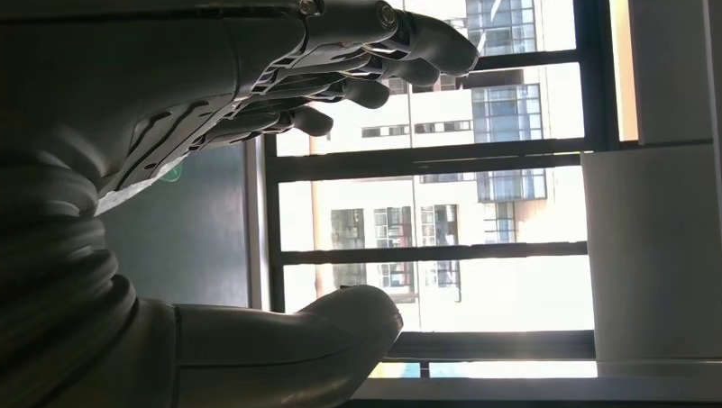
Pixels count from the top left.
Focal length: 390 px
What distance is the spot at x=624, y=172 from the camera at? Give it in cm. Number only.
172.4

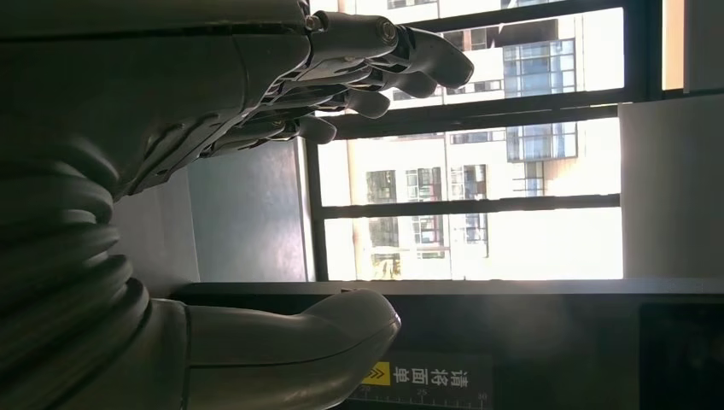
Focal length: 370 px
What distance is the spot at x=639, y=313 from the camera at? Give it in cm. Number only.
25.6

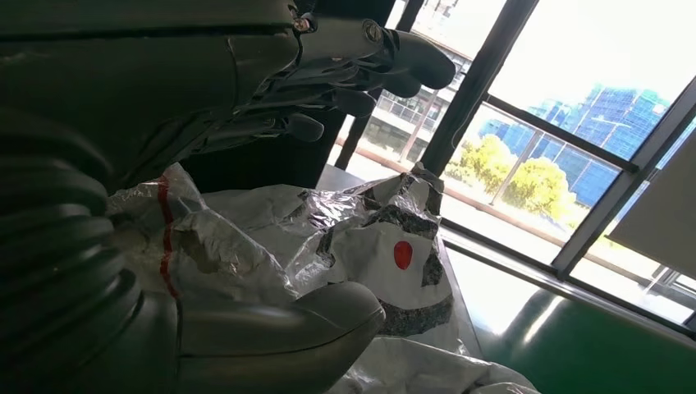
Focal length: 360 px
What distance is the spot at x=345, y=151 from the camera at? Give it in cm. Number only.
214.9

